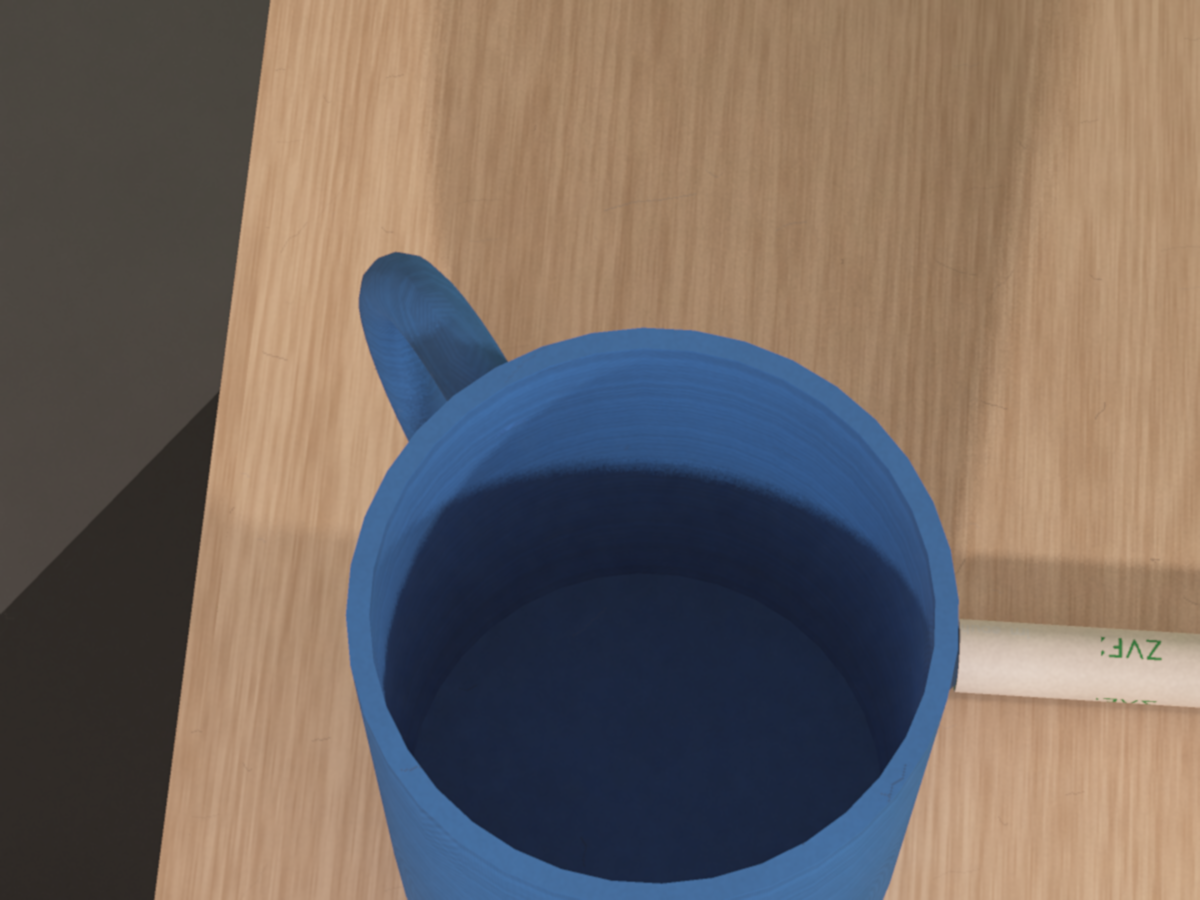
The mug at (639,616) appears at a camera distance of 511 mm.
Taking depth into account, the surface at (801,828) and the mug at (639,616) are 42 mm apart.
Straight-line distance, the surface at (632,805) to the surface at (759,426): 78 mm.
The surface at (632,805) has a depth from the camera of 500 mm.
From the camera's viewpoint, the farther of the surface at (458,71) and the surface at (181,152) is the surface at (181,152).
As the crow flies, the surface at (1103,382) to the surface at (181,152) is 361 mm.
